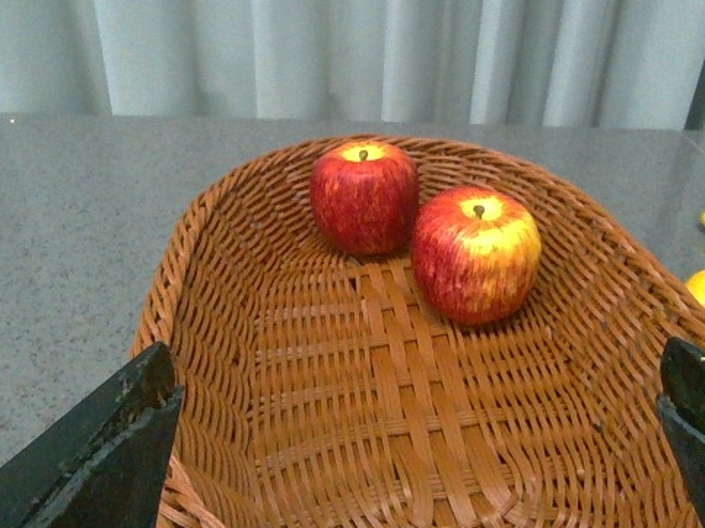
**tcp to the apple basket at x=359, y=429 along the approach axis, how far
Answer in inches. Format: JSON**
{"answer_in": 4.1}

